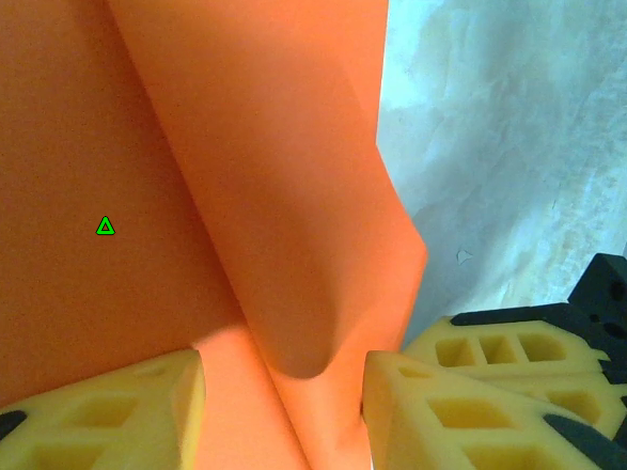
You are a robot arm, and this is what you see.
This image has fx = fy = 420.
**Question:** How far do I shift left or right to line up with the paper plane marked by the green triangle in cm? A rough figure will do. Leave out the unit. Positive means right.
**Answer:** -3

